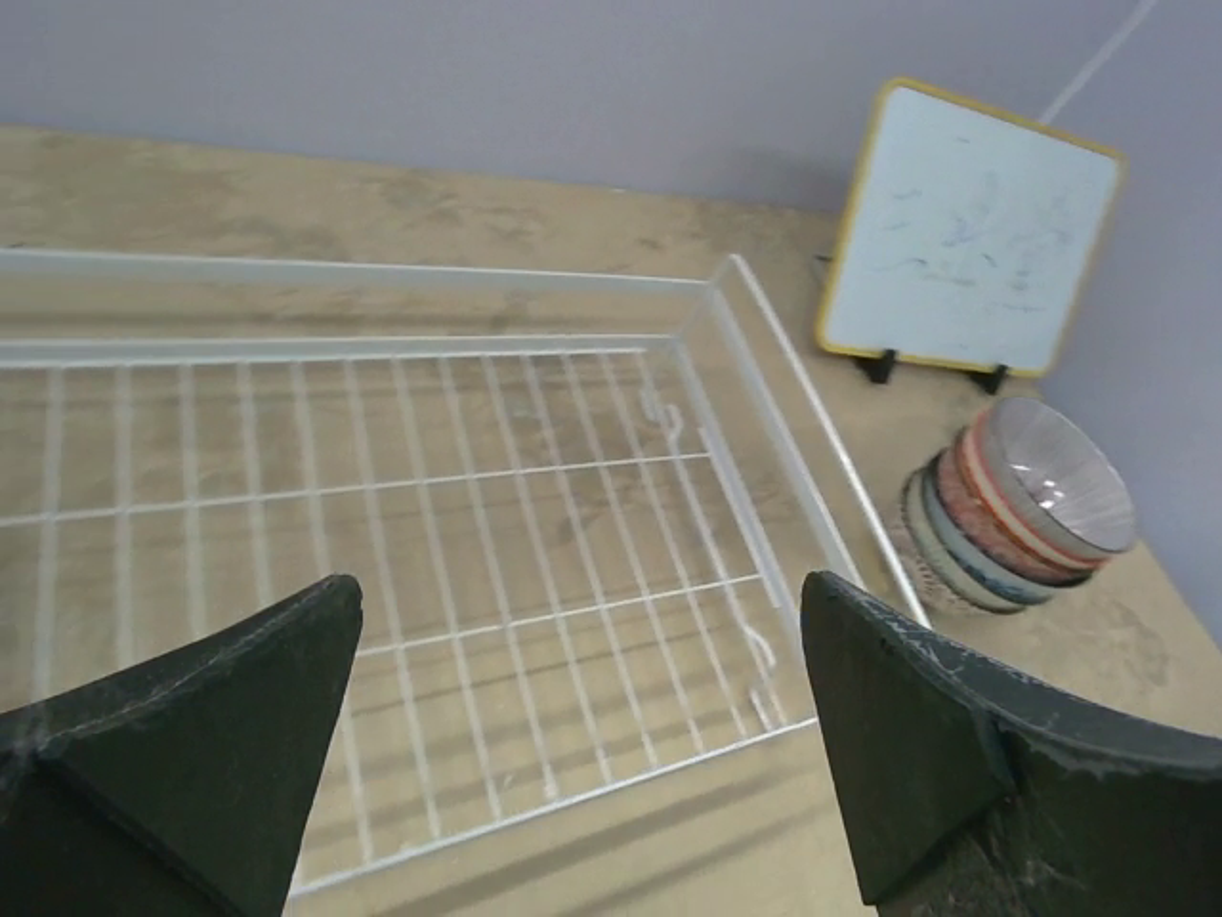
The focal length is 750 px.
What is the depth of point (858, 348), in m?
0.63
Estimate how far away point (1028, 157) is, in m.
0.63
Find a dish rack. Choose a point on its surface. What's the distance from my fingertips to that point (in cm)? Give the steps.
Where the fingertips would meet: pixel (579, 590), depth ≈ 14.8 cm
Dish rack: pixel (558, 478), depth ≈ 47.4 cm
Forward = object depth - fingertip depth = 47.4 - 14.8 = 32.6 cm
Right of the fingertips ≈ -3.1 cm
Down from the fingertips ≈ -1.6 cm
Total distance = √(forward² + right² + down²) = √(32.6² + (-3.1)² + (-1.6)²) = 32.8 cm
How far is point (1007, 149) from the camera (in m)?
0.61
